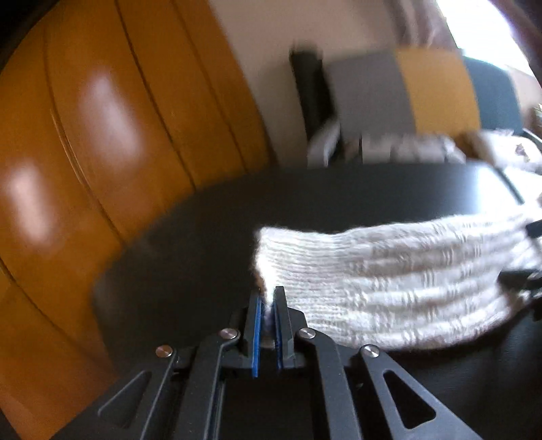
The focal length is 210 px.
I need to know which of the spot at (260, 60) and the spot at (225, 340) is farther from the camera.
The spot at (260, 60)
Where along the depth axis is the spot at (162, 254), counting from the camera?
40.6 centimeters
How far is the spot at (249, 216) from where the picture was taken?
39.1 centimeters
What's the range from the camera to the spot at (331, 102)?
88.9 centimeters
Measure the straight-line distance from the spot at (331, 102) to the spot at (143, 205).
101.7 centimeters
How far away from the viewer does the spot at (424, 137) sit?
58.8 centimeters
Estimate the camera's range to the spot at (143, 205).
67.7 centimeters
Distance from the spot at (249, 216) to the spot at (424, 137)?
78.5 centimeters
